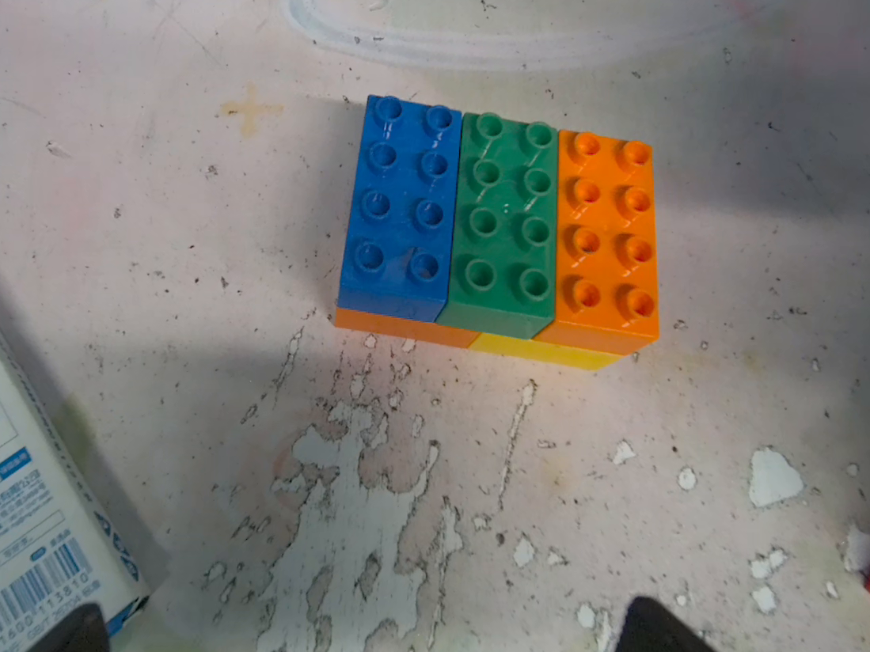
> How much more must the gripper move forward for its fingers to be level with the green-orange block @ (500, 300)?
Roughly 0.077m
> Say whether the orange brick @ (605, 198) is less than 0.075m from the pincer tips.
No
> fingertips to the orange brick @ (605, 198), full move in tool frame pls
Right: 0.077m, then up: 0.039m, then forward: 0.104m
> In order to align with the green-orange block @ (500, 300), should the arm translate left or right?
Right
